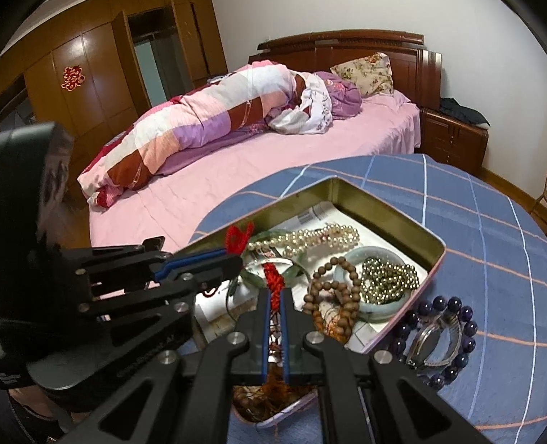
how much deeper in the frame is the spot at pixel [154, 96] than the spot at pixel [234, 134]

179.3 cm

how much deeper in the frame is the spot at pixel [118, 301] than the spot at pixel [383, 358]

2.1 cm

how much deeper in the frame is the spot at pixel [395, 84] than the spot at pixel [109, 229]

62.6 cm

How far into the scene is the spot at pixel [277, 169], counting from the camera?

66.2 cm

Q: distance between the spot at pixel [118, 301] and the spot at pixel [154, 96]?

372.4 cm

